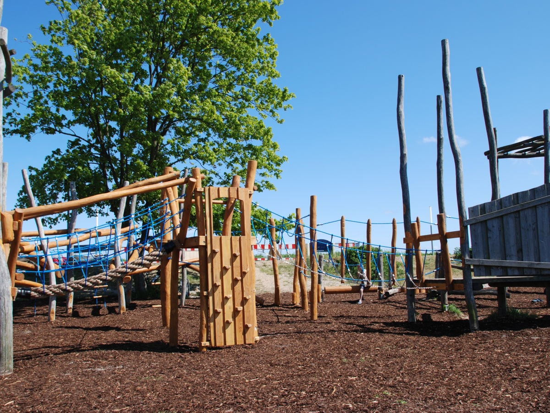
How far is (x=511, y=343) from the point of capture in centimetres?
650

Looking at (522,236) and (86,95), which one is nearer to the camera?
(522,236)

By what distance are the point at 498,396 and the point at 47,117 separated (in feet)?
47.6

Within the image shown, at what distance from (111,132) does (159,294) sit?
18.6 ft

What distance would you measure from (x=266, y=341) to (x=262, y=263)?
1375cm

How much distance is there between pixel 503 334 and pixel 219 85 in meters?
12.4

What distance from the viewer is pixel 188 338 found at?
7.60 m

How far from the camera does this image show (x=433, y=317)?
9164 millimetres

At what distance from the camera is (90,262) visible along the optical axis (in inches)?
340

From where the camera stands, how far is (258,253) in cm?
2394

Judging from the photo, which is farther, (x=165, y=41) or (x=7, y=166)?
(x=165, y=41)

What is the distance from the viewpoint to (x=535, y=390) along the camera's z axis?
4.45 meters

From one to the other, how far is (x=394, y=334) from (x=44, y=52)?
531 inches

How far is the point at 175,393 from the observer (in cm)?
460

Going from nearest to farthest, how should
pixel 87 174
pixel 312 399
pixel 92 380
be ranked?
pixel 312 399 → pixel 92 380 → pixel 87 174

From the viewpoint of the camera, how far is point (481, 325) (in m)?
8.02

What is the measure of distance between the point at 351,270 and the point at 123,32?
525 inches

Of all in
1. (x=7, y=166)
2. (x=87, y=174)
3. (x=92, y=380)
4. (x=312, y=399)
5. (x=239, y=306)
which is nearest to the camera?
(x=312, y=399)

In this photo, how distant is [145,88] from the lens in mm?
14062

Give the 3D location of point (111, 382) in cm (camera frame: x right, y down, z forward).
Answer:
(-179, 191, 507)

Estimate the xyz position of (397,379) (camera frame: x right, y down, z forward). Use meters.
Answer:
(1.28, 1.81, 4.86)

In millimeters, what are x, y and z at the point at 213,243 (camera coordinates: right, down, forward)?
(-894, 535, 6746)

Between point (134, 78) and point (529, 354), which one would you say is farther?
point (134, 78)
